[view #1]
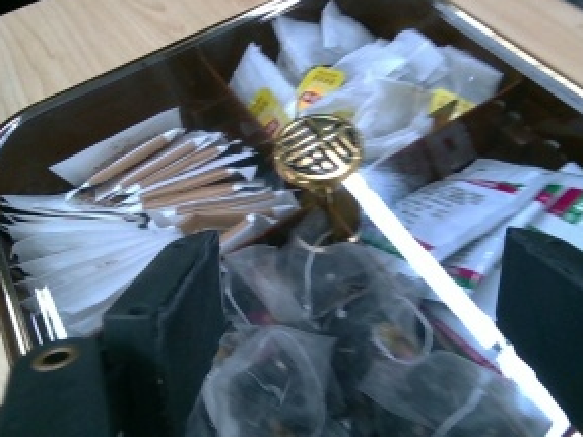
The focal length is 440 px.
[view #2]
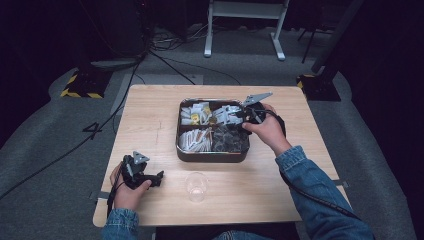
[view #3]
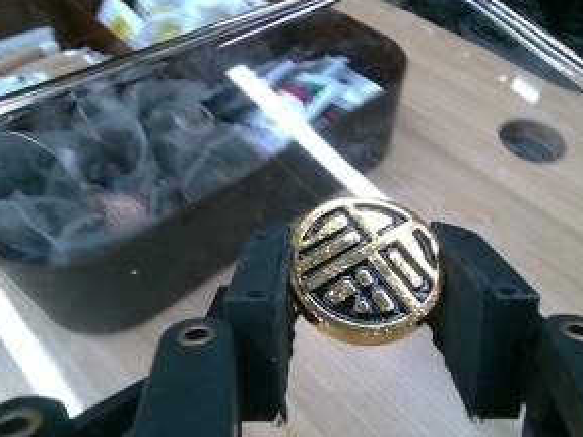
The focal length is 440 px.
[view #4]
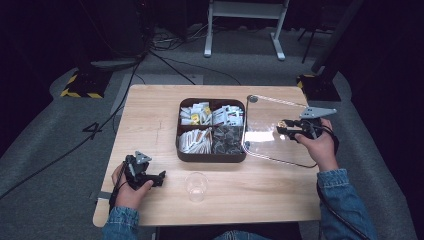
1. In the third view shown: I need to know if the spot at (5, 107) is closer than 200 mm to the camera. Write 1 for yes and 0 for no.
0
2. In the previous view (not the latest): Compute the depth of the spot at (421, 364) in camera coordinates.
approximately 216 mm
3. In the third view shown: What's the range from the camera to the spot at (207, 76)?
approximately 291 mm
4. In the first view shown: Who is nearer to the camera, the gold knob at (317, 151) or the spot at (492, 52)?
the gold knob at (317, 151)
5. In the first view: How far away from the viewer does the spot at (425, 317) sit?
approximately 153 mm
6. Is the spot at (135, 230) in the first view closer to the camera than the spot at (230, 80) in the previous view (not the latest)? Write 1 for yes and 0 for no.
1
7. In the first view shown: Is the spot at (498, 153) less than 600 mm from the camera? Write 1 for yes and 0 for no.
1
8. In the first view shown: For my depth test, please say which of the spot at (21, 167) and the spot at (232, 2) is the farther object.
the spot at (232, 2)
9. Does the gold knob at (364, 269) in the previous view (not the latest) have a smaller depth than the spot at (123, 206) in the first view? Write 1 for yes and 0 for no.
1
